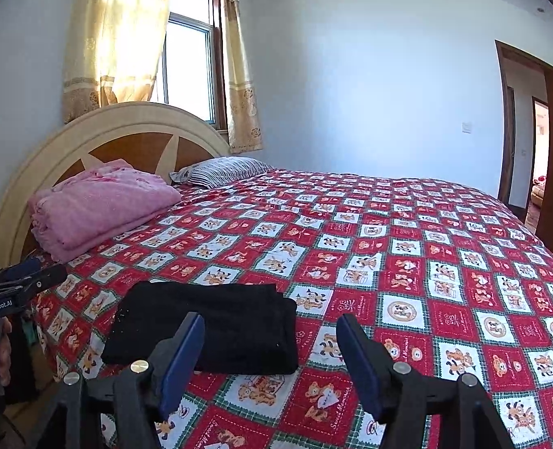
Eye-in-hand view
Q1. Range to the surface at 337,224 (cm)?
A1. 72.8 cm

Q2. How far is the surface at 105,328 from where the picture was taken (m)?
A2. 0.342 m

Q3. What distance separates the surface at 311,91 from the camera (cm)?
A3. 217.5 cm

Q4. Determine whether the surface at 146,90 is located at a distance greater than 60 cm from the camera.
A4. yes

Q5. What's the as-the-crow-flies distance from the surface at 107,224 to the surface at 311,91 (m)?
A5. 2.157 m

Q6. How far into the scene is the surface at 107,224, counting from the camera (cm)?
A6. 68.6 cm

